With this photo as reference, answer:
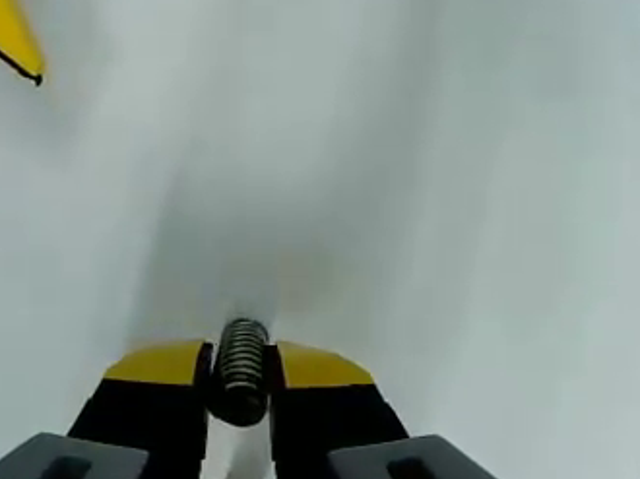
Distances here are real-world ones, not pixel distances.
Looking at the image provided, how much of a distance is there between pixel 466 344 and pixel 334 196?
0.274ft

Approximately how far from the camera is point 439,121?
0.157m

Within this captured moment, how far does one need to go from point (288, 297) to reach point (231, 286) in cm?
2.1

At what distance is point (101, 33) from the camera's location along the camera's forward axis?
0.133 metres

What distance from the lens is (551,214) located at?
0.552 feet

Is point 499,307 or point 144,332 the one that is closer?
point 144,332

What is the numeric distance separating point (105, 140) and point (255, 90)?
0.060 metres

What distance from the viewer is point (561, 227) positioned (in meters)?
0.170

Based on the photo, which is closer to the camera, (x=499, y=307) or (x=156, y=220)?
(x=156, y=220)

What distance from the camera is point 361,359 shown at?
0.154m

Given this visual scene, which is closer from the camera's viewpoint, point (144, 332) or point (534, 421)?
point (144, 332)

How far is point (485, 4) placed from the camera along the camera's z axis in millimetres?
162

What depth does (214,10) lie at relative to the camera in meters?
0.140

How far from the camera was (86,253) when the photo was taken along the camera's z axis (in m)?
0.135

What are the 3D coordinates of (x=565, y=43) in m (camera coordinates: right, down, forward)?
(0.135, -0.091, 0.171)

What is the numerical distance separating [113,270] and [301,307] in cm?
7.0

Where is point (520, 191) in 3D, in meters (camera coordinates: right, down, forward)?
(0.089, -0.017, 0.165)

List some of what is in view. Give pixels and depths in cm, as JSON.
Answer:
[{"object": "dark coil spring", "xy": [243, 371], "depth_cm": 10.4}]
